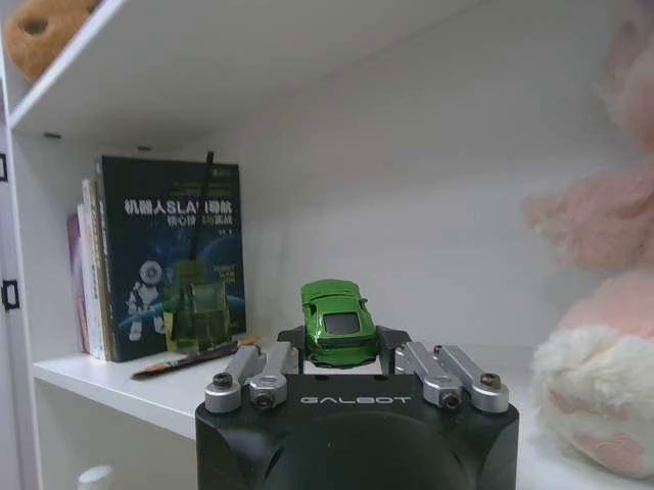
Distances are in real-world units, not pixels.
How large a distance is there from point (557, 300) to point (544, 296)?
0.011 m

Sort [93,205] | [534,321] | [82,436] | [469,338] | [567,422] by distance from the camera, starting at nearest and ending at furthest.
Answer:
[567,422] < [534,321] < [469,338] < [93,205] < [82,436]

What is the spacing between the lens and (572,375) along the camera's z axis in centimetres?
15.5

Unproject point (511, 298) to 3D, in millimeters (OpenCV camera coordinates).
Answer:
(170, 46, 357)

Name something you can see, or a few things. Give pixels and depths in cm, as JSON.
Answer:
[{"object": "small green toy car", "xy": [335, 322], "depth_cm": 20.7}, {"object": "green diffuser bottle", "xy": [196, 311], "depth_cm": 46.4}]

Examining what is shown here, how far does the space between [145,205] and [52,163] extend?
0.197m

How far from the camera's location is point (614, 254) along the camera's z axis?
225 mm

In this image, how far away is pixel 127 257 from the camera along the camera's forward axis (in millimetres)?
495

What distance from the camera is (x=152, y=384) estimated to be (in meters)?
0.372

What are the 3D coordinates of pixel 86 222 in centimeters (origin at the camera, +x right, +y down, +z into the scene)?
(-31.1, -3.4, 52.1)

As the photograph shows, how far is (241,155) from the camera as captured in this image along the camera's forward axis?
0.593m

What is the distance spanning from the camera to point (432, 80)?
39.3cm

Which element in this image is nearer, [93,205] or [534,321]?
[534,321]

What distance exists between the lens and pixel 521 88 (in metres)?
0.341

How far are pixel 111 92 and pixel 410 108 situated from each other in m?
0.344

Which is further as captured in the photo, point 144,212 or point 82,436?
point 82,436

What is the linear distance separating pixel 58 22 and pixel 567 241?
24.34 inches

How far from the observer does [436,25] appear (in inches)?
15.23
